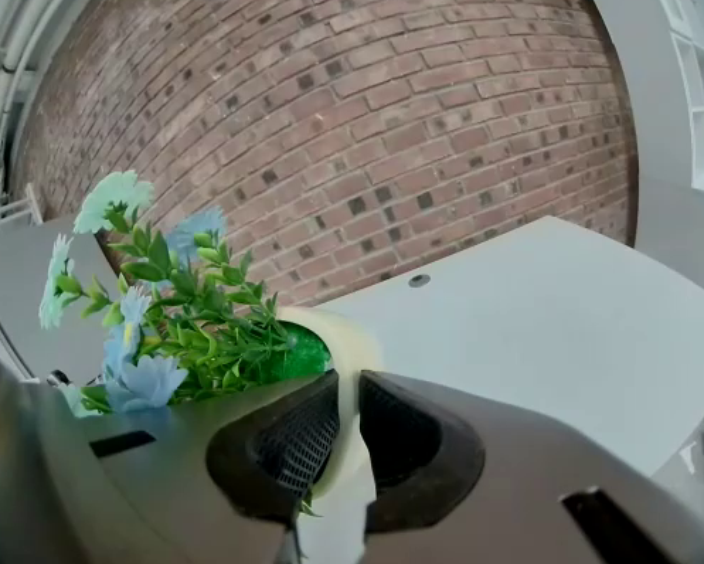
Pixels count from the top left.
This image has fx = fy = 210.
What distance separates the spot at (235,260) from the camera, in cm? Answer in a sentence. That's 64.0 cm.
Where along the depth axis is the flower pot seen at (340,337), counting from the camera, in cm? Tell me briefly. 11.9 cm or so.
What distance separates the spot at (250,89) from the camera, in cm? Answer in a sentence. That's 40.7 cm.
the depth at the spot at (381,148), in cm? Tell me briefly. Approximately 48.5 cm.
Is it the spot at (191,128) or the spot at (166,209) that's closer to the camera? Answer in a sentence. The nearer one is the spot at (191,128).
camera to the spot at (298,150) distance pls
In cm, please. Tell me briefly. 49.1 cm from the camera.
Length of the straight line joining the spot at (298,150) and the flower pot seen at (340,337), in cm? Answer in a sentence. They're about 54.1 cm apart.
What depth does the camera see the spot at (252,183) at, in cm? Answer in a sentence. That's 52.9 cm.
